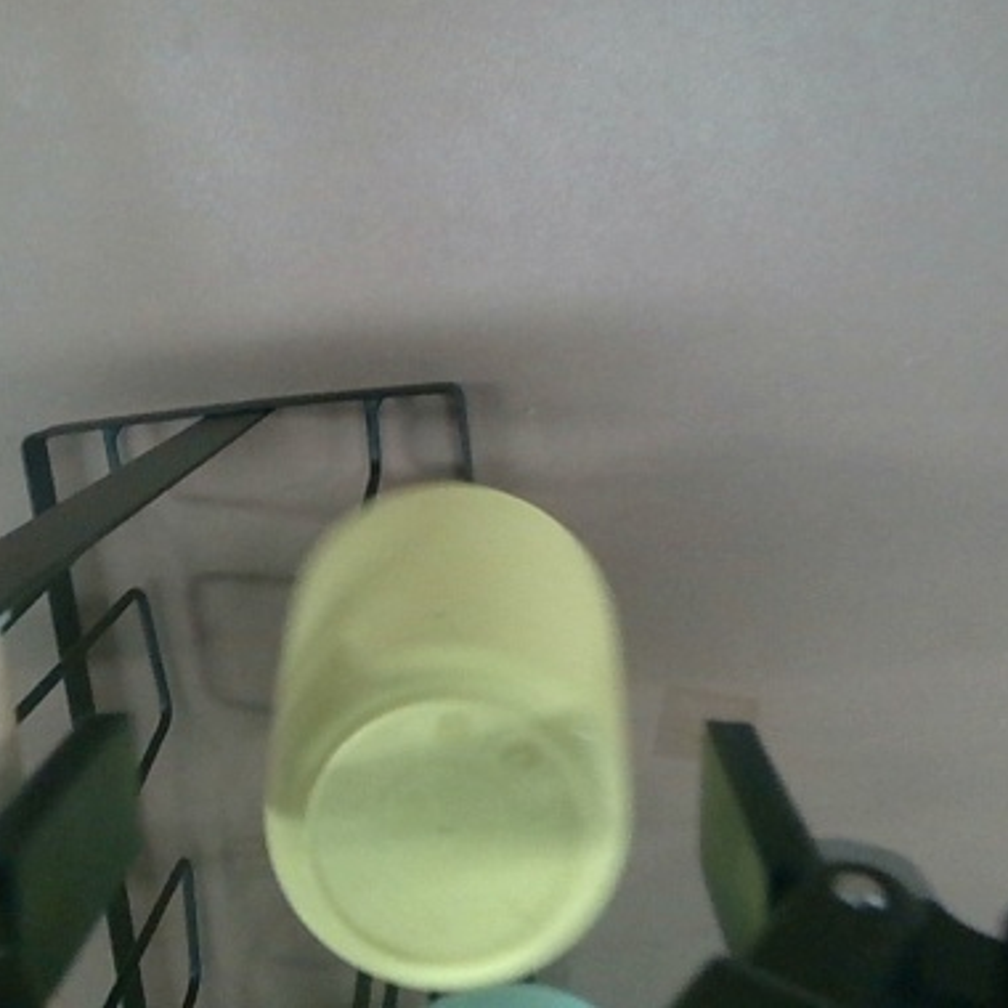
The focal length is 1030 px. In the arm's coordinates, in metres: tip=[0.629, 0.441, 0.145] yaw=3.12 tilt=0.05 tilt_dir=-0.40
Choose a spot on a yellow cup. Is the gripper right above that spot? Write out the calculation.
Yellow cup: at (449, 741)
Spot straight below the gripper: (427, 749)
Offset right in the image: about 0.004 m
Offset up in the image: about 0.006 m
Image right, in the arm's axes = (cos(yaw), sin(yaw)) = (cos(3.12), sin(3.12)) = (-1.000, 0.022)
Image up, in the arm's axes = (-sin(yaw), cos(yaw)) = (-0.022, -1.000)
Move = offset right * image right + offset up * image up = 0.004 * (-1.000, 0.022) + 0.006 * (-0.022, -1.000) = (-0.004, -0.006) m
New position = tip + move = (0.629, 0.441) + (-0.004, -0.006) = (0.625, 0.435) m
Distance to move = sqrt((-0.004)^2 + (-0.006)^2) = 0.007 m
Lined up (within 0.02 m)? 0.007 < 0.02, so yes
